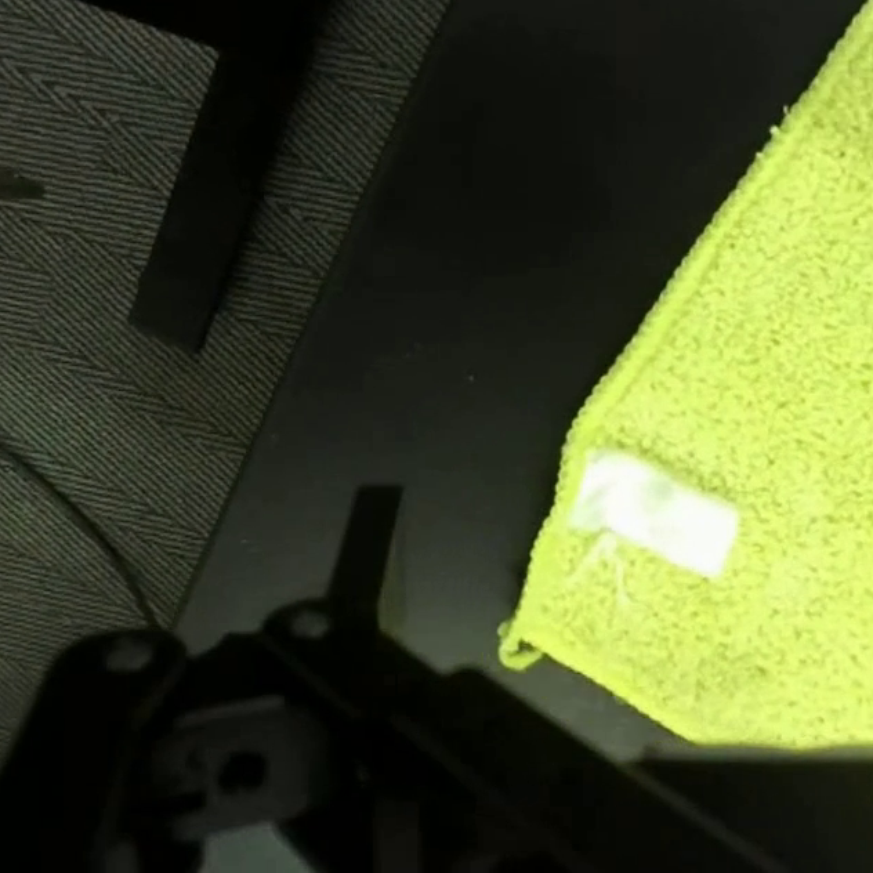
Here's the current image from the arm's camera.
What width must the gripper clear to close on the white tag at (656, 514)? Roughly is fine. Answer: About 2 cm.
